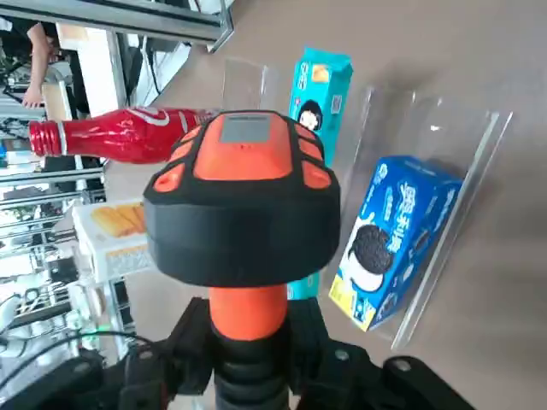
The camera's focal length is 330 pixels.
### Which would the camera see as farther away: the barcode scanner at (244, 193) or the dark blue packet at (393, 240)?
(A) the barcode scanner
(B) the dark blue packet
(B) the dark blue packet

